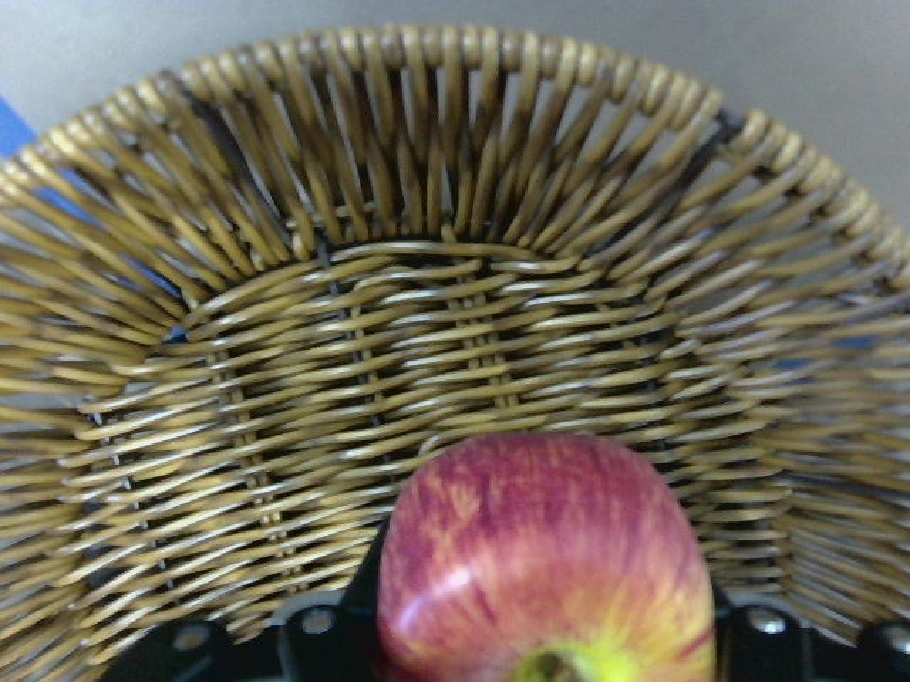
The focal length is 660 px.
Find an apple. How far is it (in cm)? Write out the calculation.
Position in the image: (542, 560)
Endpoints: (381, 557), (703, 557)
Size in the image = 703 - 381 = 322 px
Physical size ≈ 5.4 cm
Depth = focal length * physical size / size in the image = 660 * 5.4 / 322 = 11.1 cm
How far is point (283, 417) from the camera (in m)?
0.174
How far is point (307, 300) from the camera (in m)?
0.167
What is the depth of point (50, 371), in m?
0.158
